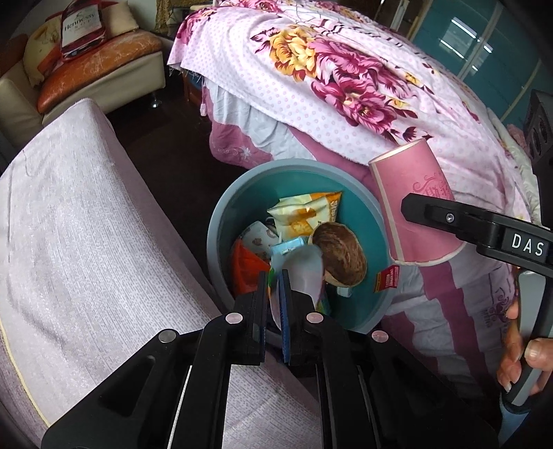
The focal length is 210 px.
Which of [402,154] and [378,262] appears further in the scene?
[378,262]

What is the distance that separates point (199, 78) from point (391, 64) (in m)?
0.480

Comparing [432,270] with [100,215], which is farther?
[432,270]

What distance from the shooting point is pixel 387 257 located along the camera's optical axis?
247 millimetres

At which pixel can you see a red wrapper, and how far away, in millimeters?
(245, 266), 231 millimeters

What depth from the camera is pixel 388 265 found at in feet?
0.788

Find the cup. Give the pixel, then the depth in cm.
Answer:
[399,178], 12.2 cm

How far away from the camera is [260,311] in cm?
8.5

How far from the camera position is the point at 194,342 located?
6.9 cm

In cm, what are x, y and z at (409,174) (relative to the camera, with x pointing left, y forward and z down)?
(-9.2, 11.6, -3.3)

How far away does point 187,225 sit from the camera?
2.414 feet

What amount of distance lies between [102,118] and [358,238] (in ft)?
1.515

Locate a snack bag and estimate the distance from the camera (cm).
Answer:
(308, 214), 30.7 cm

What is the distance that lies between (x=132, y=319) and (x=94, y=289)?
4.3 centimetres

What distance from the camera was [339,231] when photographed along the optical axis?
317mm

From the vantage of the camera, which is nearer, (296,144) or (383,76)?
(383,76)

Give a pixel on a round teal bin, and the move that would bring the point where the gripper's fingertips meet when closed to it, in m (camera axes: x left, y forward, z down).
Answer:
(221, 221), offset (0.052, 0.092, -0.038)

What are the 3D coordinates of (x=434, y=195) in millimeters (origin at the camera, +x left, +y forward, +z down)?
(-110, 110, -20)

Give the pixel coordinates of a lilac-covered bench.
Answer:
(86,225)

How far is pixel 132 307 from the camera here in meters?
0.121

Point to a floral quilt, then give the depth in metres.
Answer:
[346, 69], 0.220 metres

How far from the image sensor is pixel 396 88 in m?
0.210

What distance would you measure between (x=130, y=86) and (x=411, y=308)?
4.088 ft
